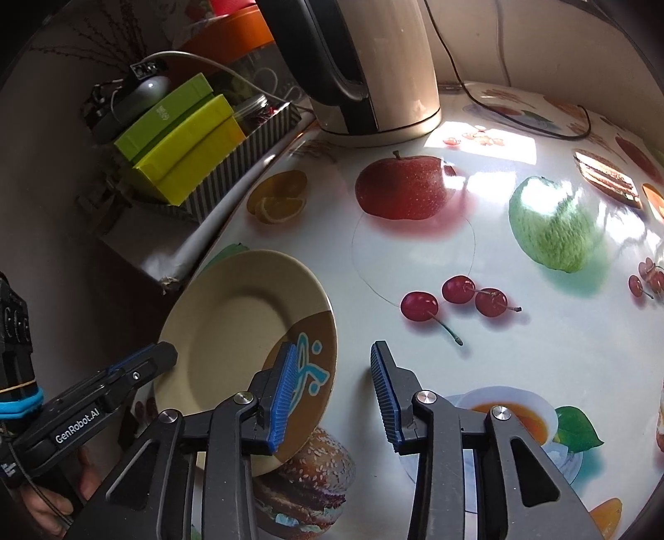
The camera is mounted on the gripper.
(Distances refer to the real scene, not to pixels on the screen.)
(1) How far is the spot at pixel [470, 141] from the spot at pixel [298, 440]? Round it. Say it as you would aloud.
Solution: eleven inches
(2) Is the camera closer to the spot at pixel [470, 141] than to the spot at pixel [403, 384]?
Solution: no
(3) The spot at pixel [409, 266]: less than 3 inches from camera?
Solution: no
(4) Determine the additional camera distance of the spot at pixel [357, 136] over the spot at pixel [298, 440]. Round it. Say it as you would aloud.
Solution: five inches
